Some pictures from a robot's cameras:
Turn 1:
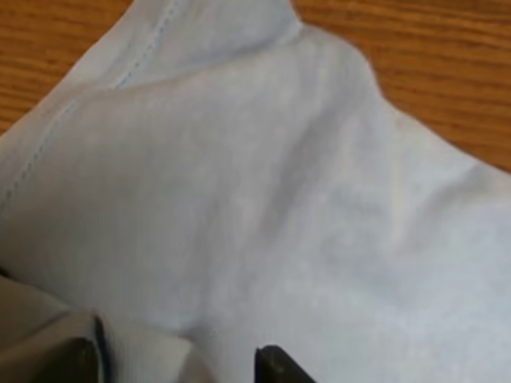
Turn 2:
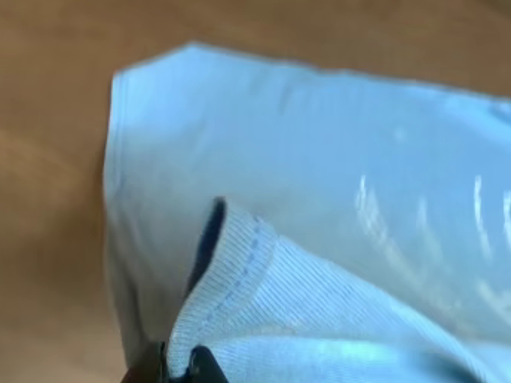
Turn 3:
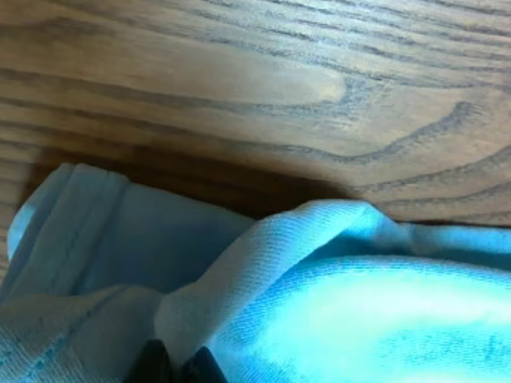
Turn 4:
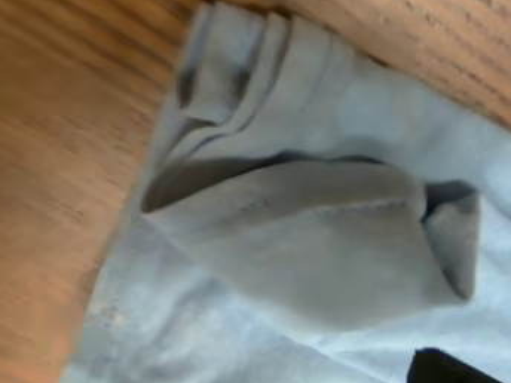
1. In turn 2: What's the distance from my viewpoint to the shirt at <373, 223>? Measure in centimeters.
50.2
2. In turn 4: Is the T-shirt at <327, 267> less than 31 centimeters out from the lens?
yep
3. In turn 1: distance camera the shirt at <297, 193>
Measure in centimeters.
13.8
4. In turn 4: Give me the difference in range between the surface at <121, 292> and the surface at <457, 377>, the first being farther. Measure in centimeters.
7.9
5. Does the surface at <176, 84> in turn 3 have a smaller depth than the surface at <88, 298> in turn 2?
yep
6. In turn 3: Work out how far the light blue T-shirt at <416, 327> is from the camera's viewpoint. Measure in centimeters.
17.5
